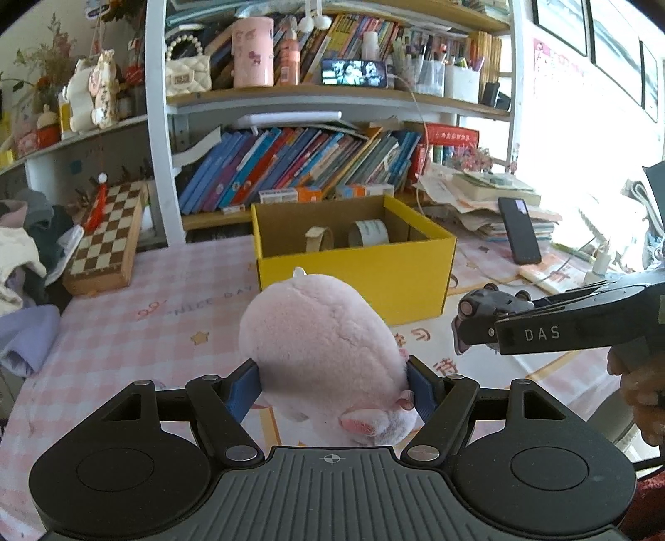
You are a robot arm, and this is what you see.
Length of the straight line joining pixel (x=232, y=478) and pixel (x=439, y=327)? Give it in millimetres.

381 millimeters

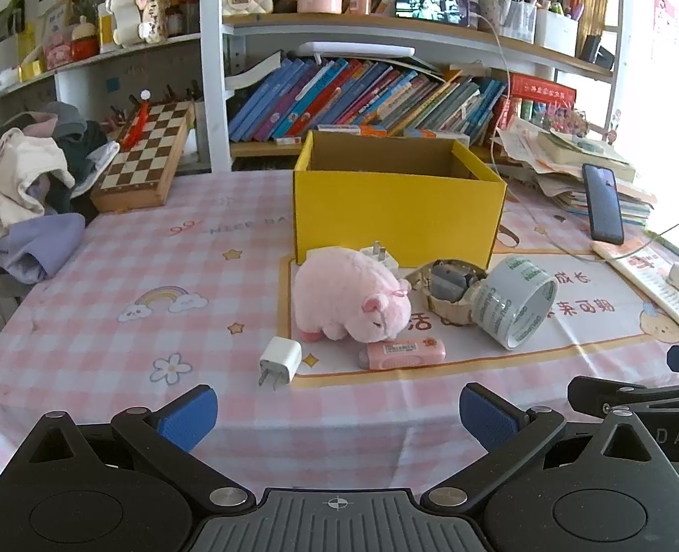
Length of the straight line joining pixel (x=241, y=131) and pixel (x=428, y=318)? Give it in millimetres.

627 millimeters

